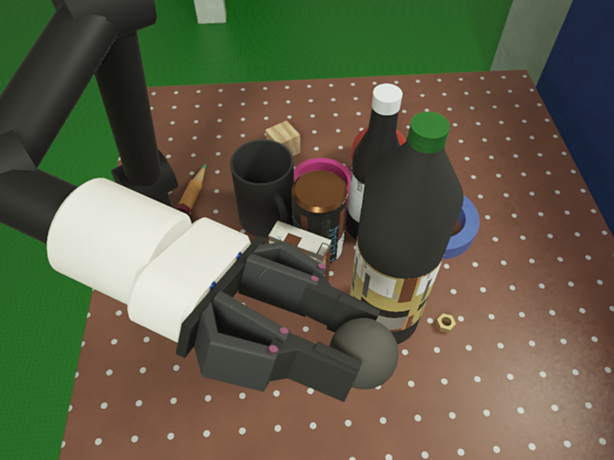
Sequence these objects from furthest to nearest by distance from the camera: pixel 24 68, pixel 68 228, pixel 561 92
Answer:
1. pixel 561 92
2. pixel 24 68
3. pixel 68 228

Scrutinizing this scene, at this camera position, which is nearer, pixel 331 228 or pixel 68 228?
pixel 68 228

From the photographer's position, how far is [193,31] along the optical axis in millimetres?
2235

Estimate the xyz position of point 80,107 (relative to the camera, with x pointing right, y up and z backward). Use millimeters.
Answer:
(-844, 455, -1942)

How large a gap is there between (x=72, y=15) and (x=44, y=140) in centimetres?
8.6

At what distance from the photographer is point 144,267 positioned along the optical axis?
11.09 inches

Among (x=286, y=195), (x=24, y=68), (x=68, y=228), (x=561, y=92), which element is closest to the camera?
(x=68, y=228)

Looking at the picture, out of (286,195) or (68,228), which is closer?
(68,228)

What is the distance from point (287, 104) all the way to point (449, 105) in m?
0.274

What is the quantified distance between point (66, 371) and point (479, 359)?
111.2 cm

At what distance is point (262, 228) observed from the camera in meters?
0.704

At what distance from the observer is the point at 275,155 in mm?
695

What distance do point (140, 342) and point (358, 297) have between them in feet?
0.887

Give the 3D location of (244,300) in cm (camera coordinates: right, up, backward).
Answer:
(-7.9, -9.0, -66.2)

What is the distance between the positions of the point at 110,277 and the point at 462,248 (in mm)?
509

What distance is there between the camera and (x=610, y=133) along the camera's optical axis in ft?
2.542

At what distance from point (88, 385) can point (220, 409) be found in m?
0.156

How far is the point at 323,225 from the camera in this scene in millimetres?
616

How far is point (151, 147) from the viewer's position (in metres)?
0.537

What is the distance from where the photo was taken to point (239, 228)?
2.397 ft

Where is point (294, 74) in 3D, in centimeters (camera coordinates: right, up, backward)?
(-5.0, 61.2, -205.7)

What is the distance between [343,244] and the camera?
71.4cm

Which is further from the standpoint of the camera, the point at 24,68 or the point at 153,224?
the point at 24,68
